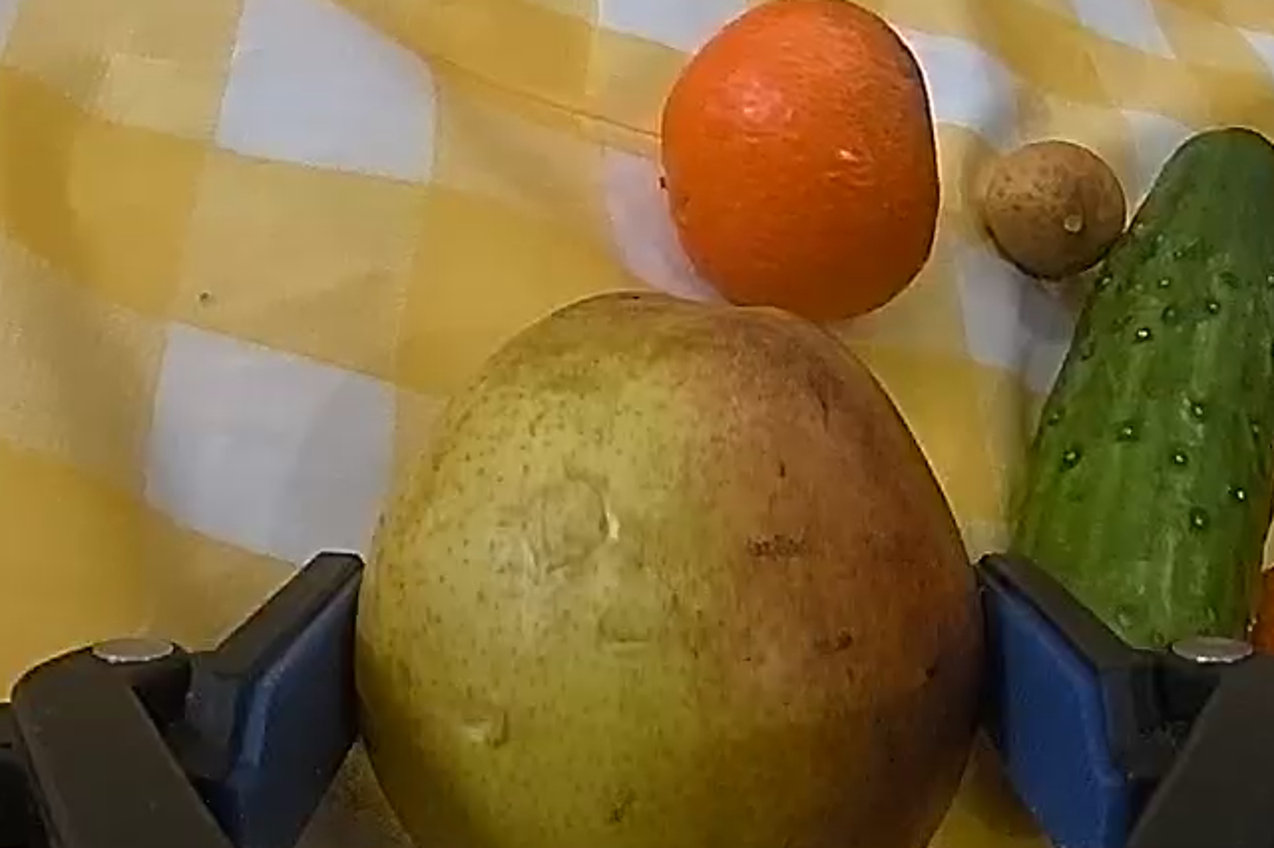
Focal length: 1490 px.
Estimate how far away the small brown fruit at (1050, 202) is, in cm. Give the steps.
True size ≈ 2.5 cm
Endpoints: (999, 254), (1097, 156)
Size in the image = √((1097 − 999)² + (254 − 156)²) = 139 px
Depth = focal length × true size ÷ size in the image = 1490 × 2.5 ÷ 139 = 26.8 cm
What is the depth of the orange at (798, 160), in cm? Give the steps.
True size ≈ 4.0 cm
Endpoints: (660, 169), (938, 151)
Size in the image = √((938 − 660)² + (169 − 151)²) = 279 px
Depth = focal length × true size ÷ size in the image = 1490 × 4.0 ÷ 279 = 21.4 cm
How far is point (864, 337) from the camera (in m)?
0.231
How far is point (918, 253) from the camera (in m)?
0.217
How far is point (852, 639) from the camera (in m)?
0.117
